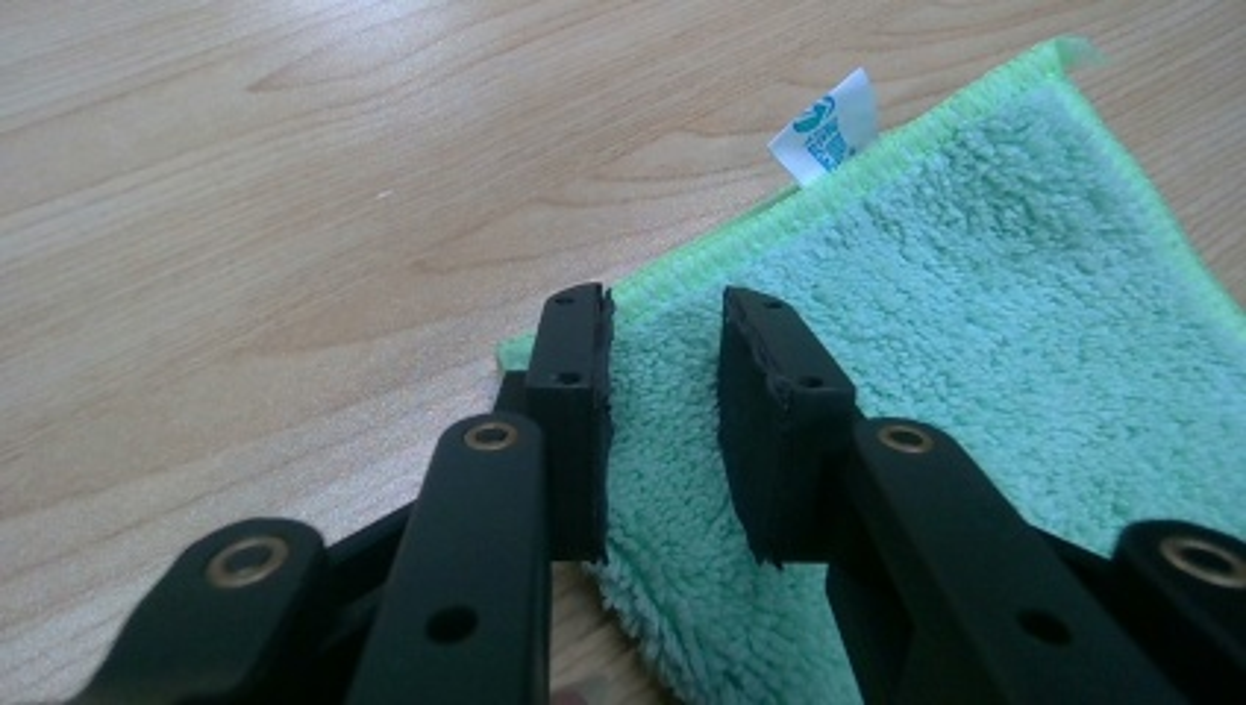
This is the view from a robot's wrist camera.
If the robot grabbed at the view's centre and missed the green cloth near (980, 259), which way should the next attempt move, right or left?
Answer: right
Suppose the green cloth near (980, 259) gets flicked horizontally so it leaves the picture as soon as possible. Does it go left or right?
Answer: right
